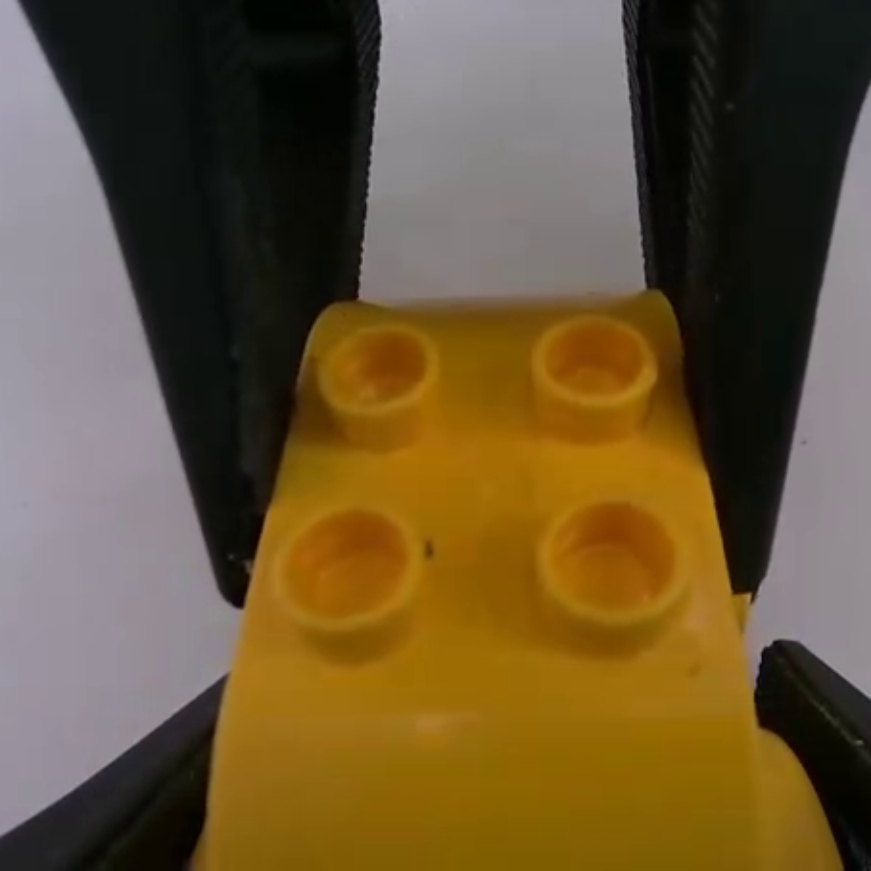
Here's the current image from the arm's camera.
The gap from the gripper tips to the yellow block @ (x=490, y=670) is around 2 in.
